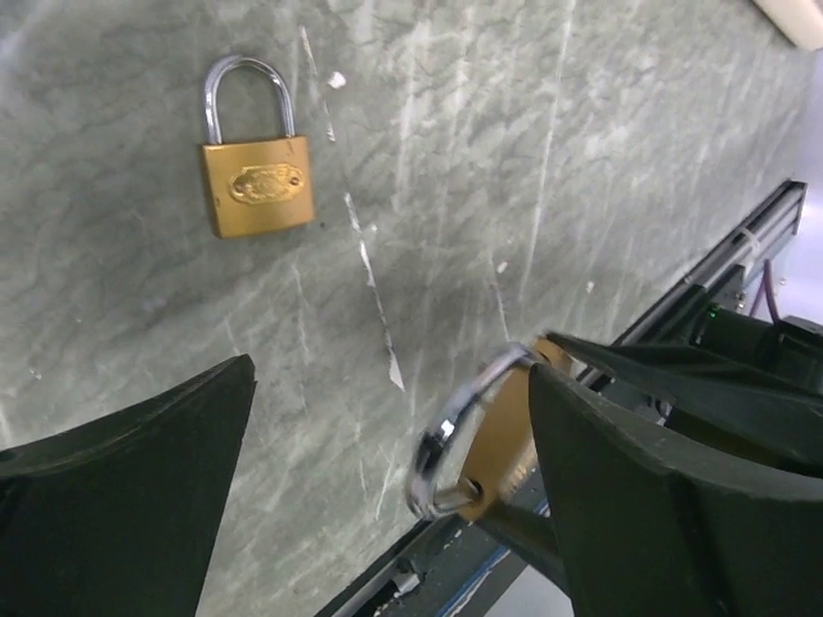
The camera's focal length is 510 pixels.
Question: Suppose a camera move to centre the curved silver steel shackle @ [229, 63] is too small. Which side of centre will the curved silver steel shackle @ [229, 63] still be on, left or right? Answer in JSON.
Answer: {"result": "left"}

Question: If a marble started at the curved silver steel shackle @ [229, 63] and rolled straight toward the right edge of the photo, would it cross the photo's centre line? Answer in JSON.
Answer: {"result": "yes"}

